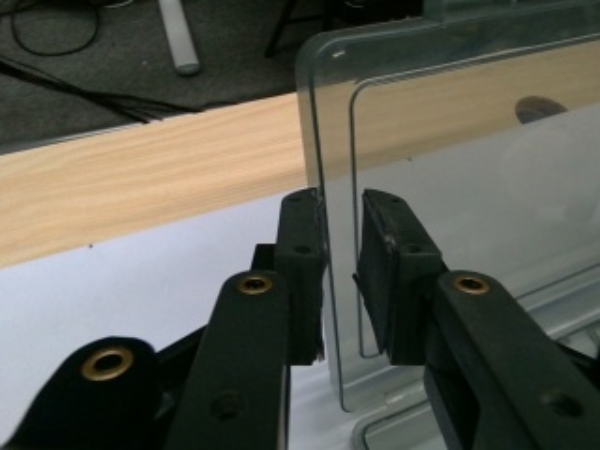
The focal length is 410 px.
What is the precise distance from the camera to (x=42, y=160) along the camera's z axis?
0.277m

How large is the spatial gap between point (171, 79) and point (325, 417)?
48.00 inches

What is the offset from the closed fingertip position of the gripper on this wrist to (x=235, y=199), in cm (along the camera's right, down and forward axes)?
(-5.6, -1.9, 15.9)

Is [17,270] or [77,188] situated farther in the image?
[77,188]

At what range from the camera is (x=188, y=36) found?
1273 mm

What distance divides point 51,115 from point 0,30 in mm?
413

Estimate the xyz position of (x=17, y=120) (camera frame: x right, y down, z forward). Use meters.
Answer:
(-0.747, -0.276, 1.098)

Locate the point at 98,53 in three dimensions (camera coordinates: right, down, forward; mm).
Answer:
(-611, -521, 1251)

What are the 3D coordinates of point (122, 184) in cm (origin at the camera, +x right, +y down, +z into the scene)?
(-11.6, -2.7, 27.1)

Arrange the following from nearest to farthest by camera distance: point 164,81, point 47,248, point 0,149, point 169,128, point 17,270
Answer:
point 17,270
point 47,248
point 169,128
point 0,149
point 164,81

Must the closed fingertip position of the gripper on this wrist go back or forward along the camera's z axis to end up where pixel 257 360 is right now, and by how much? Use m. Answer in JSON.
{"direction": "back", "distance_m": 0.052}

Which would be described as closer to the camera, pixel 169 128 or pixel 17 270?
pixel 17 270

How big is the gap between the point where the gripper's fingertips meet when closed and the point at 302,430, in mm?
118

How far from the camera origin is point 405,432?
0.606 ft

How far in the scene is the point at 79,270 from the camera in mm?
218

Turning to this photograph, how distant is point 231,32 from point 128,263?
130.6 cm

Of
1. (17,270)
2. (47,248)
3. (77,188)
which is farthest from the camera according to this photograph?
(77,188)

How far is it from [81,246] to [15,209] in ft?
0.230

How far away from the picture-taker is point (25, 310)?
20.5cm

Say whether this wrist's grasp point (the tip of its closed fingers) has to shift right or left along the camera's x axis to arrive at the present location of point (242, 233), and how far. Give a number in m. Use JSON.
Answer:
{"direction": "left", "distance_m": 0.046}

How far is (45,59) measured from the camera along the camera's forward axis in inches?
48.14

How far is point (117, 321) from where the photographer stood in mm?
205

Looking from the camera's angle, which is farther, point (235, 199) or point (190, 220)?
point (235, 199)

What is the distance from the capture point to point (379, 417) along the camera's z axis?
0.185 m

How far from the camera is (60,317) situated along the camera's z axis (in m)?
0.205

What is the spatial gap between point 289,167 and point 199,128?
74mm

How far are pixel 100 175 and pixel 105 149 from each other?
0.022 m
